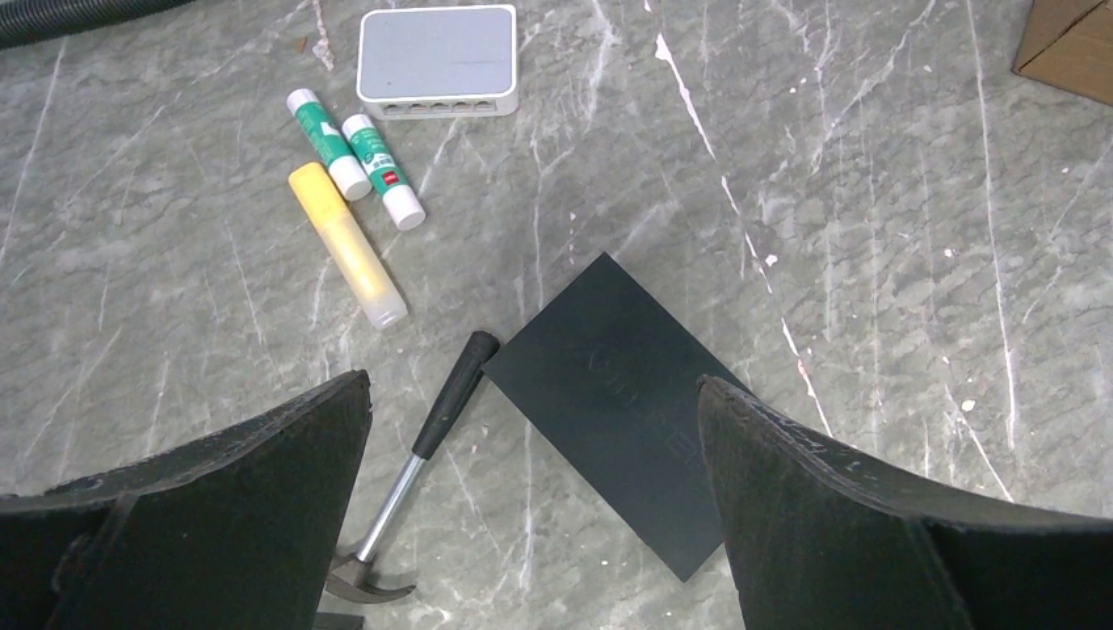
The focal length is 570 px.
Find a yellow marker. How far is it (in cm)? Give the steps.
Position in the image: (314, 190)
Endpoints: (301, 167), (394, 322)
Size in the image = sqrt((394 - 301)**2 + (322 - 167)**2) = 181 px
Real size ~ 11.8 cm
Distance from the camera = focal length * real size / size in the image = 570 * 11.8 / 181 = 37.2 cm
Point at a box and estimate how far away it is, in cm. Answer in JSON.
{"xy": [1065, 55], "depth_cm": 35.2}
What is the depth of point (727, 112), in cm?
37.8
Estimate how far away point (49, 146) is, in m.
0.386
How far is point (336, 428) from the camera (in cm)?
12.8
